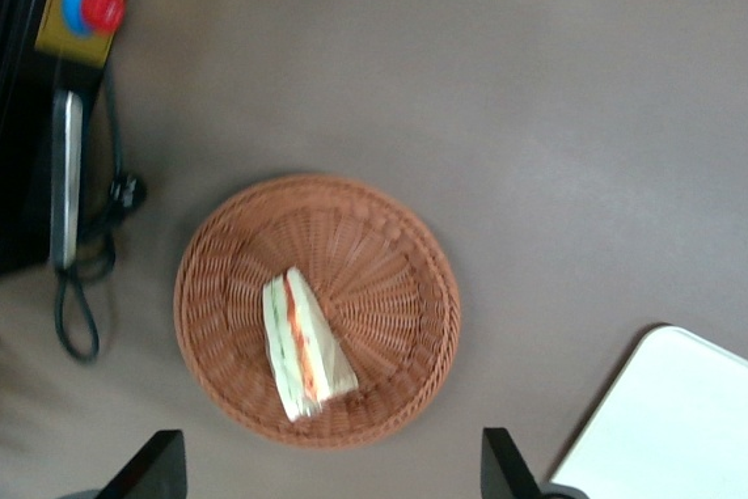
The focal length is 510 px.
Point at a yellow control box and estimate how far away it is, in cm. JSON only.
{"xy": [56, 38], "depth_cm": 44.1}
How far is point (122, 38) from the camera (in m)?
0.51
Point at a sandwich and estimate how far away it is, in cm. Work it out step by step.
Position in the image: (309, 364)
Endpoints: (269, 358), (330, 328)
Apparent size = √((330 − 269)² + (358 − 328)²) = 68 px
True size ≈ 6.7 cm
Depth = focal length × true size / apparent size = 510 × 6.7 / 68 = 50.2 cm
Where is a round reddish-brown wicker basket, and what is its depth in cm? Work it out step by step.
Position in the image: (379, 274)
Endpoints: (174, 311), (459, 311)
Apparent size = 459 − 174 = 285 px
True size ≈ 28.9 cm
Depth = focal length × true size / apparent size = 510 × 28.9 / 285 = 51.7 cm
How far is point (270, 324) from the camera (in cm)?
51.2
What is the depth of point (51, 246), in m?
0.46
